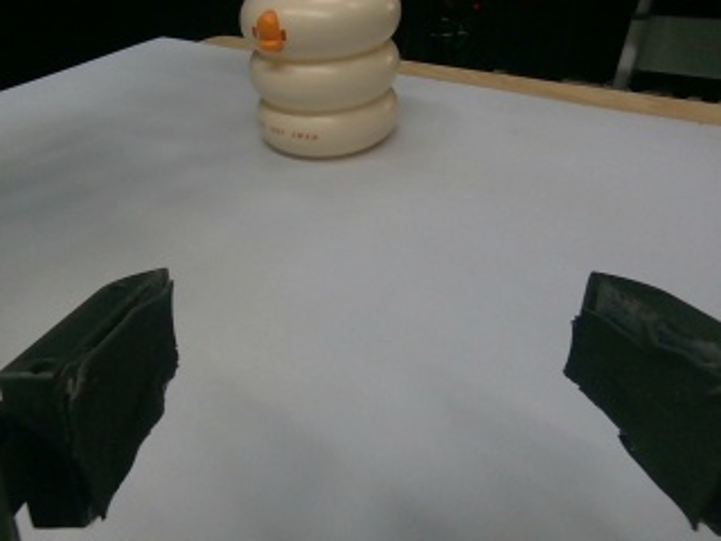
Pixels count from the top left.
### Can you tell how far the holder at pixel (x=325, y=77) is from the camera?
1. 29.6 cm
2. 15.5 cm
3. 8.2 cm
1. 29.6 cm

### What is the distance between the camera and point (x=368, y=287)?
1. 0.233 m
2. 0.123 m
1. 0.233 m

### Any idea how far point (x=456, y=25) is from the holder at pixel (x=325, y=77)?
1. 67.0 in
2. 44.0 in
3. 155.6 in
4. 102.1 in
1. 67.0 in

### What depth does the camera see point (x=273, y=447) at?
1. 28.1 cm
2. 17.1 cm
2. 17.1 cm

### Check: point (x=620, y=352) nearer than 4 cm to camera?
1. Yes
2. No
2. No

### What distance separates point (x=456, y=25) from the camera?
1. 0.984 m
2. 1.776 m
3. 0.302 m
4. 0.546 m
2. 1.776 m

